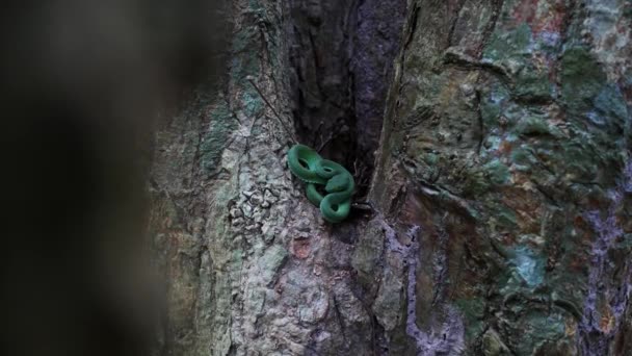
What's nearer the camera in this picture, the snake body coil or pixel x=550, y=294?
pixel x=550, y=294
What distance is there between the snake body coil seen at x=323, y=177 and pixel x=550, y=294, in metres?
0.381
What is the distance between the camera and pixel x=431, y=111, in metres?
1.125
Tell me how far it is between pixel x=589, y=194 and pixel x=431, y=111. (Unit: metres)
0.229
